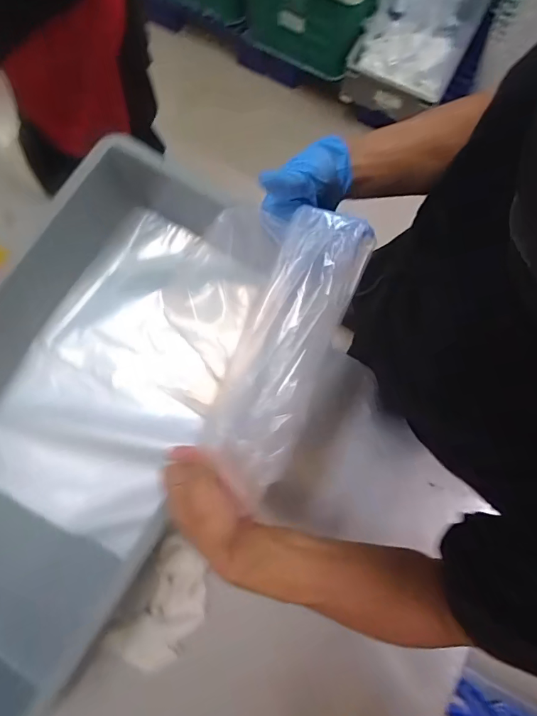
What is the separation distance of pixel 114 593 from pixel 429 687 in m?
0.517

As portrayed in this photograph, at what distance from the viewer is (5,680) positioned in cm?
55.1

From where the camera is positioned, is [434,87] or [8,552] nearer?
[8,552]

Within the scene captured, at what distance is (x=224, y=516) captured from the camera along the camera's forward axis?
0.334 metres

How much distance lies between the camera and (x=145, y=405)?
59.8 cm

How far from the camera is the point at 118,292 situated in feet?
2.070

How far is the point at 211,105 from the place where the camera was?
6.342ft

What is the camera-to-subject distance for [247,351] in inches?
13.77

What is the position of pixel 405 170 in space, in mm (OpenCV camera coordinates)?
(139, -191, 434)

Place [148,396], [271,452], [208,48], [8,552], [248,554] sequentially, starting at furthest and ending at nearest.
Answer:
[208,48], [8,552], [148,396], [248,554], [271,452]

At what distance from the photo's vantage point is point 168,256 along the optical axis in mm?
647

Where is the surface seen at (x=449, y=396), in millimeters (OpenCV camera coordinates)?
(243, 52, 569)

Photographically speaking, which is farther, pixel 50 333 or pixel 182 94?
pixel 182 94

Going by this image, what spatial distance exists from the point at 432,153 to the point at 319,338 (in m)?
0.242

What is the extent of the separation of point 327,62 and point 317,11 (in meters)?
0.185

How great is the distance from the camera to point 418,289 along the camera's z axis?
1.983 ft

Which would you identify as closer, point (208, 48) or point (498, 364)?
point (498, 364)

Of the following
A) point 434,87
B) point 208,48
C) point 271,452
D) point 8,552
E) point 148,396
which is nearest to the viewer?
point 271,452

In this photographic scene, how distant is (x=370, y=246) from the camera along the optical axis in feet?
1.137

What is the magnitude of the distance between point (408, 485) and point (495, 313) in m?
0.270

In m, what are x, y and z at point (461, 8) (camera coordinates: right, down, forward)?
(0.761, -1.377, 1.678)

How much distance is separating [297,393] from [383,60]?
1620 millimetres

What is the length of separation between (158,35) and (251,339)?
204.4 cm
